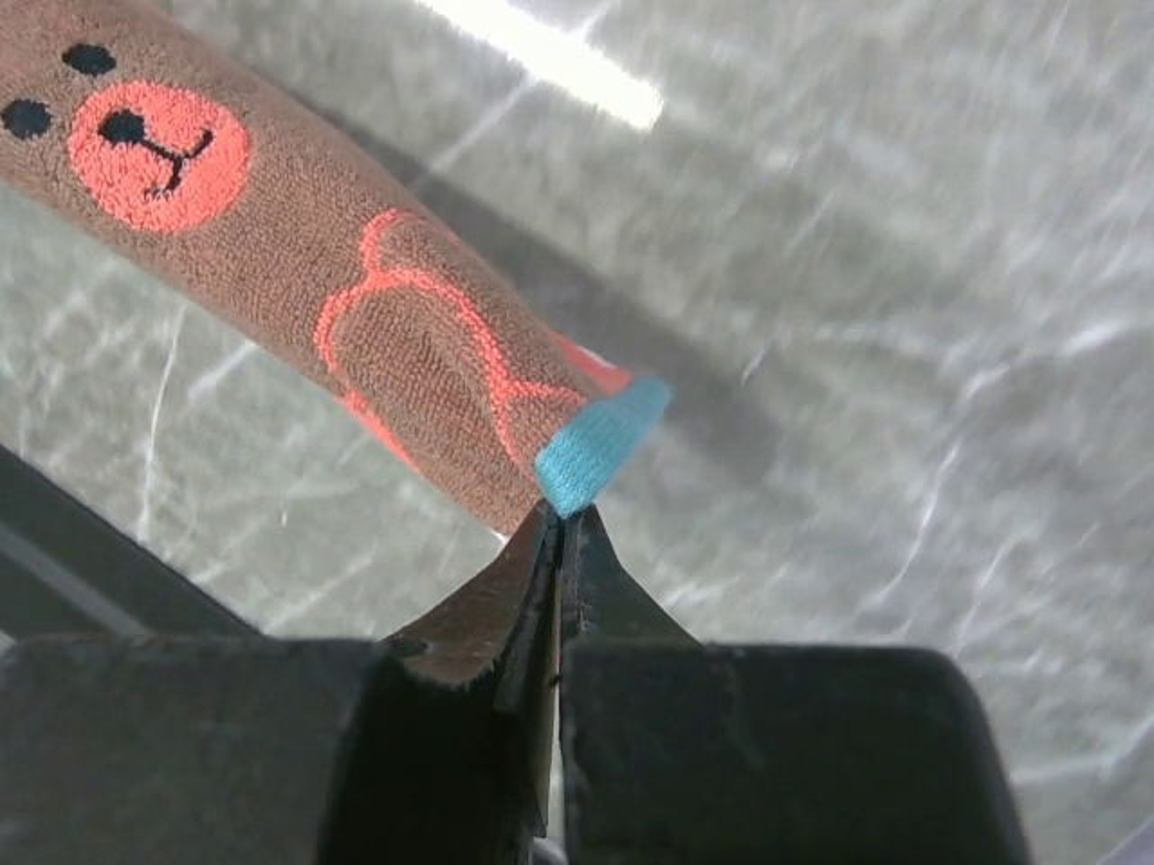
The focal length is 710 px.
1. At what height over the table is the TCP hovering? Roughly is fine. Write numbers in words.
Eighteen centimetres.
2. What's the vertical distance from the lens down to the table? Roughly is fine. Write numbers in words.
Thirty-one centimetres.
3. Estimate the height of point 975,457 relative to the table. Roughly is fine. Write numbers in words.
Zero centimetres.
